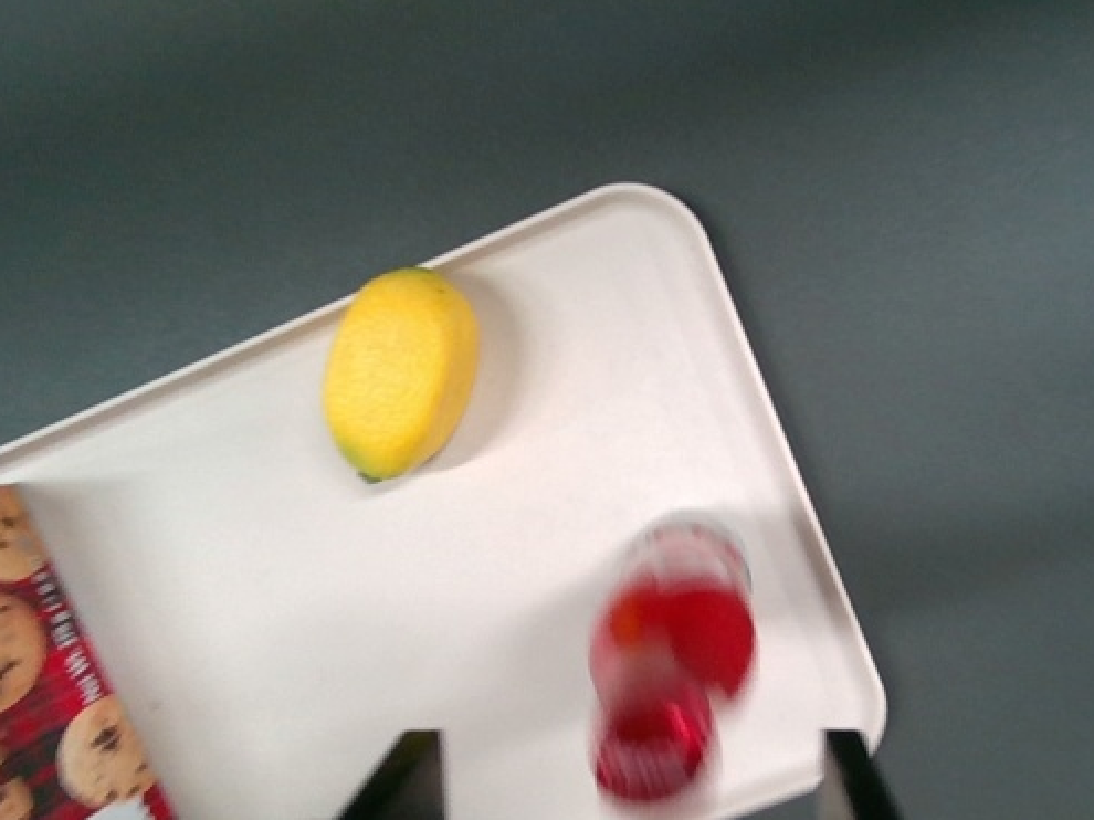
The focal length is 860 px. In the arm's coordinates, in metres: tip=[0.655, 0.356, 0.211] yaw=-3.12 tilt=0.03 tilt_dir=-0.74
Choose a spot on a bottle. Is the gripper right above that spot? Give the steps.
Bottle: pixel (666, 688)
Where the gripper would land: (655, 585)
Gap right in the picture ~ 0.006 m
Gap up in the picture ~ -0.012 m
Picture right, in the arm's axes = (cos(yaw), sin(yaw)) = (cos(-3.12), sin(-3.12)) = (-1.000, -0.022)
Picture up, in the arm's axes = (-sin(yaw), cos(yaw)) = (0.022, -1.000)
Move = gap right * picture right + gap up * picture up = 0.006 * (-1.000, -0.022) + (-0.012) * (0.022, -1.000) = (-0.006, 0.012) m
New position = tip + move = (0.655, 0.356) + (-0.006, 0.012) = (0.649, 0.368) m
Length of the move = sqrt((-0.006)**2 + 0.012**2) = 0.013 m
Lined up (within 0.02 m)? 0.013 < 0.02, so yes
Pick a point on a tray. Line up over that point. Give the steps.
Tray: pixel (248, 646)
Where the gripper would land: (655, 585)
Gap right in the picture ~ -0.182 m
Gap up in the picture ~ -0.044 m
Picture right, in the arm's axes = (cos(yaw), sin(yaw)) = (cos(-3.12), sin(-3.12)) = (-1.000, -0.022)
Picture up, in the arm's axes = (-sin(yaw), cos(yaw)) = (0.022, -1.000)
Move = gap right * picture right + gap up * picture up = -0.182 * (-1.000, -0.022) + (-0.044) * (0.022, -1.000) = (0.181, 0.048) m
New position = tip + move = (0.655, 0.356) + (0.181, 0.048) = (0.836, 0.404) m
Length of the move = sqrt(0.181**2 + 0.048**2) = 0.187 m
Lined up to begin with (within 0.02 m)? 0.187 >= 0.02, so no
